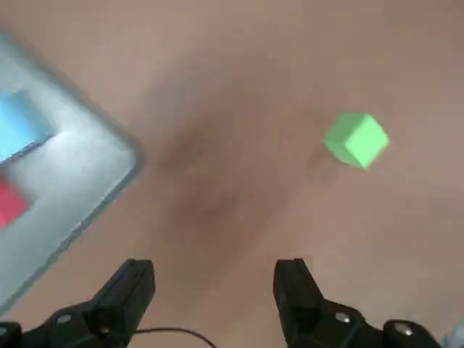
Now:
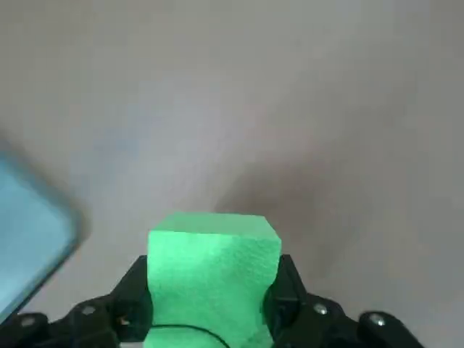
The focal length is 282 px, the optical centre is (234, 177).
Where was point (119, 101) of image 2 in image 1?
[179, 53]
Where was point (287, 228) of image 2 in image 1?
[294, 156]
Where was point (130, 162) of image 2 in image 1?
[186, 103]
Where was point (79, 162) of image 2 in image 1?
[144, 102]
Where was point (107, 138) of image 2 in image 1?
[168, 83]
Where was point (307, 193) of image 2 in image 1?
[308, 131]
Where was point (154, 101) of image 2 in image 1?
[207, 55]
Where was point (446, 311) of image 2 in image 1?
[377, 207]
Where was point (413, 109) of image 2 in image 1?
[373, 77]
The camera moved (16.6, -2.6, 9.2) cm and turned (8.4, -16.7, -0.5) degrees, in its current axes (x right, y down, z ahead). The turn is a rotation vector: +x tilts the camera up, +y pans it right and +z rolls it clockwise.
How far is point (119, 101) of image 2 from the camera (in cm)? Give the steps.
Same point in image 1: (179, 53)
Lens distortion: small
Without the rotation = (179, 53) rotated by (-8.4, 16.7, 0.5) degrees = (264, 101)
Parallax in x = 264 − 119 = 145 px
Pixels from centre = 264 − 234 = 30 px
Depth = (focal length × move right − pixels from centre × move ahead) / parallax = (282 × 16.6 − 30 × 9.2) / 145 = (4681.2 − 276) / 145 = 4405.2 / 145 = 30.4 cm
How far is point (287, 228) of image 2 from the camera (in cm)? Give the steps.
Same point in image 1: (294, 156)
Lens distortion: small
Without the rotation = (294, 156) rotated by (-8.4, 16.7, 0.5) degrees = (389, 199)
Parallax in x = 389 − 287 = 102 px
Pixels from centre = 389 − 234 = 155 px
Depth = (focal length × move right − pixels from centre × move ahead) / parallax = (282 × 16.6 − 155 × 9.2) / 102 = (4681.2 − 1426) / 102 = 3255.2 / 102 = 31.9 cm
